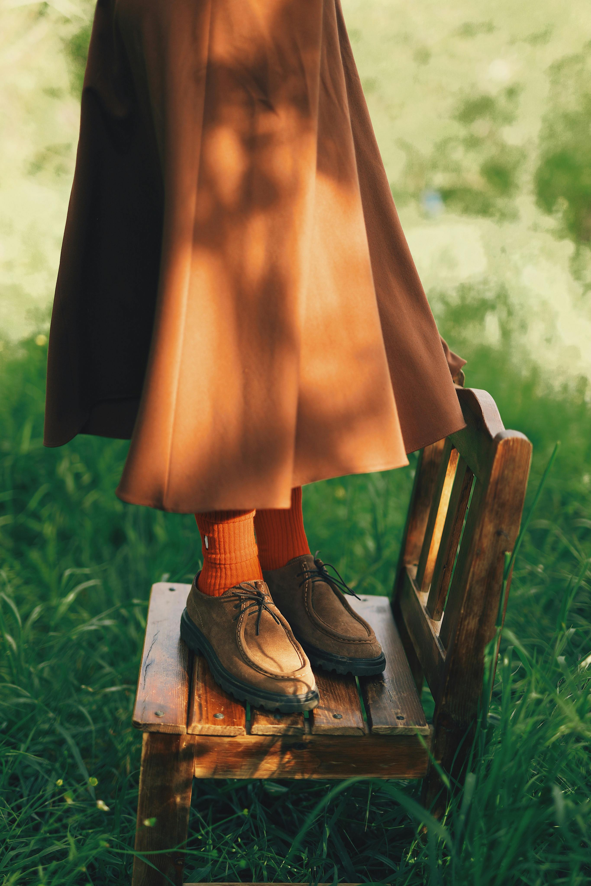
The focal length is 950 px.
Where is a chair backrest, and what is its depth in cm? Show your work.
Location: (459, 552)
Opposite edges: (438, 717), (483, 392)
Size in the image = sqrt((483 - 438)**2 + (717 - 392)**2) = 328 px
Real size ~ 40.5 cm
Distance = focal length * real size / size in the image = 950 * 40.5 / 328 = 117.3 cm
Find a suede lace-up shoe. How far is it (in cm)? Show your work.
Location: (250, 647)
Opposite edges: (191, 588), (310, 709)
Size in the image = sqrt((310 - 191)**2 + (709 - 588)**2) = 170 px
Real size ~ 21.1 cm
Distance = focal length * real size / size in the image = 950 * 21.1 / 170 = 117.9 cm
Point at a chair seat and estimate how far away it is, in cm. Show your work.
Location: (279, 734)
Opposite edges: (138, 683), (428, 736)
Size in the image = sqrt((428 - 138)**2 + (736 - 683)**2) = 295 px
Real size ~ 35.9 cm
Distance = focal length * real size / size in the image = 950 * 35.9 / 295 = 115.6 cm
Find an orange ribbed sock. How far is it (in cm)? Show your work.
Location: (227, 550)
Opposite edges: (220, 595), (230, 510)
Size in the image = sqrt((230 - 220)**2 + (595 - 510)**2) = 86 px
Real size ~ 11.2 cm
Distance = focal length * real size / size in the image = 950 * 11.2 / 86 = 123.7 cm
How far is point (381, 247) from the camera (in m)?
1.23
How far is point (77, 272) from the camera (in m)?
1.28
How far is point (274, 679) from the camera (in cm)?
114.4
